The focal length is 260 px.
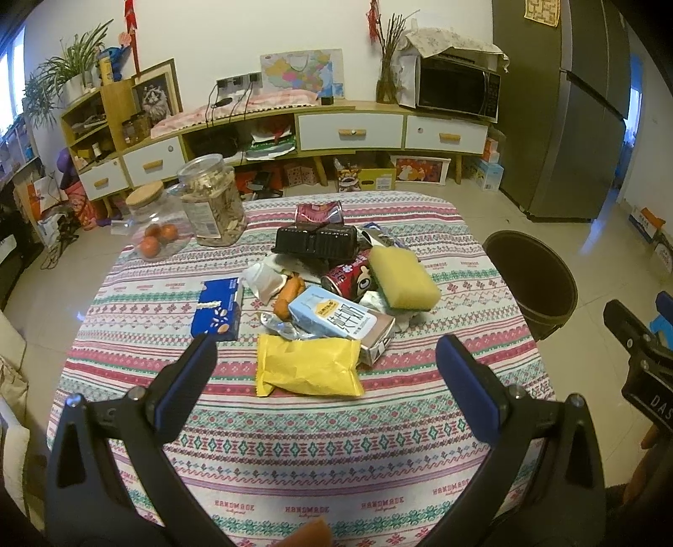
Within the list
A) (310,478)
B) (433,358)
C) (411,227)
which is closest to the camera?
(310,478)

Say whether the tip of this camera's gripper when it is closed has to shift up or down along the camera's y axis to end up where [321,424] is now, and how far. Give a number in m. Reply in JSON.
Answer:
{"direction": "down", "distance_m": 0.128}

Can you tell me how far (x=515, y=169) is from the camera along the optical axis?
104.2 cm

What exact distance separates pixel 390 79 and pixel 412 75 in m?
0.224

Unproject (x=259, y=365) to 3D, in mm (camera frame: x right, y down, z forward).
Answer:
(-72, 111, 263)

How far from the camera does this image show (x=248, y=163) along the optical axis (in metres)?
1.055

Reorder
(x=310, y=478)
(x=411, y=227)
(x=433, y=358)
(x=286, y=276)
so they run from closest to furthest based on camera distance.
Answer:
1. (x=310, y=478)
2. (x=433, y=358)
3. (x=286, y=276)
4. (x=411, y=227)

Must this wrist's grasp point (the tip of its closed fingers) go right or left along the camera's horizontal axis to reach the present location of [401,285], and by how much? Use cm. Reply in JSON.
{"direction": "right", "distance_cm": 8.0}

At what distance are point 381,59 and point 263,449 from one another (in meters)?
1.491

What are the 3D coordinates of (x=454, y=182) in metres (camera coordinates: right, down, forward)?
(0.719, -0.453, 1.265)

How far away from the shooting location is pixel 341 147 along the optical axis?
1068mm

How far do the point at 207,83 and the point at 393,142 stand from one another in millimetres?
996

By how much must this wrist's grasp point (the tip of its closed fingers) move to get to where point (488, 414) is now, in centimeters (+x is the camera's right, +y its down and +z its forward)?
(5.2, 1.3, -7.1)

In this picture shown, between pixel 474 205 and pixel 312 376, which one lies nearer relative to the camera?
pixel 312 376

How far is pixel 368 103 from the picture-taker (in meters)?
1.070

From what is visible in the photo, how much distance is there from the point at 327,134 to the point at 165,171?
792 mm

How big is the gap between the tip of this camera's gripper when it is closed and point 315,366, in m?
0.115

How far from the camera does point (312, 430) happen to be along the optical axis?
0.727 feet

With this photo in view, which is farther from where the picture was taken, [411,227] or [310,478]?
[411,227]

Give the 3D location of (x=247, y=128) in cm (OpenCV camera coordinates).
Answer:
(-37.2, -64.4, 107.5)

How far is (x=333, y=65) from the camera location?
39.68 inches

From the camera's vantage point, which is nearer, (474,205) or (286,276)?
(286,276)

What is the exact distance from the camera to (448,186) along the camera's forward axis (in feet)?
4.035

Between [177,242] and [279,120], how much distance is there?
0.836 m

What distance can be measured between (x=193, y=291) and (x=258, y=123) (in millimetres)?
980

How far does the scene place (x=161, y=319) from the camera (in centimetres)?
32.1

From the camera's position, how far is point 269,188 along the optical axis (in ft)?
3.687
